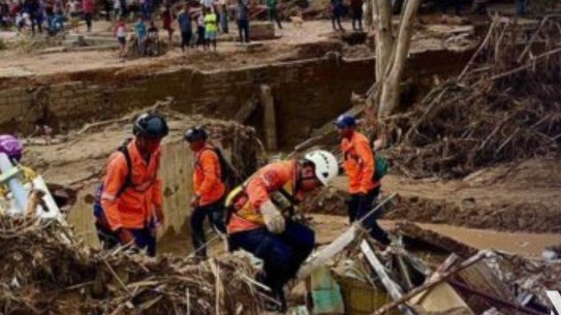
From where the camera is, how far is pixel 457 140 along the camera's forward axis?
12.9m

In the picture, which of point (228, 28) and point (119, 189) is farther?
point (228, 28)

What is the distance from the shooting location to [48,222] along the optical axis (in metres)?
4.21

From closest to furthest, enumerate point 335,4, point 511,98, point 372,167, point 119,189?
point 119,189
point 372,167
point 511,98
point 335,4

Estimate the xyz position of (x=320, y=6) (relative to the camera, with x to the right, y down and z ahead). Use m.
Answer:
(1.18, -4.50, 27.39)

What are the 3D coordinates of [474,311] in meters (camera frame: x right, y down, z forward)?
(1.23, 0.99, 5.99)

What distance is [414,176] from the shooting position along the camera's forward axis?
1279cm

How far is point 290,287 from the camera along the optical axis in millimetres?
6738

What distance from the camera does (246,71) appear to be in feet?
56.1

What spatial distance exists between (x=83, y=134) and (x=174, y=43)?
8.40 meters

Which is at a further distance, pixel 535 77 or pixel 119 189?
pixel 535 77

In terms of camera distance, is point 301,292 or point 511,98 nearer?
point 301,292

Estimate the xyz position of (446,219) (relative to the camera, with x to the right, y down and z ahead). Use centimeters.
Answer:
(198, 74, 1120)

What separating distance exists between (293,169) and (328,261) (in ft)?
2.18

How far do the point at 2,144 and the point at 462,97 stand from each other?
906 cm

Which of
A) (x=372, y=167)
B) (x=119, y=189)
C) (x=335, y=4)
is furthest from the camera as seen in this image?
(x=335, y=4)

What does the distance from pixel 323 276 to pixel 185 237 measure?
13.3 ft

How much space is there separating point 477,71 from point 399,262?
25.6 feet

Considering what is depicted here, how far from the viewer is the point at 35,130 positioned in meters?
15.1

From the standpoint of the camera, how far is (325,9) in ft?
87.6

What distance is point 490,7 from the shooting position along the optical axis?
25533 millimetres

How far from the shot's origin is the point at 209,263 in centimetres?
458

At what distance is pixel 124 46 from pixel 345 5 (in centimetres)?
723
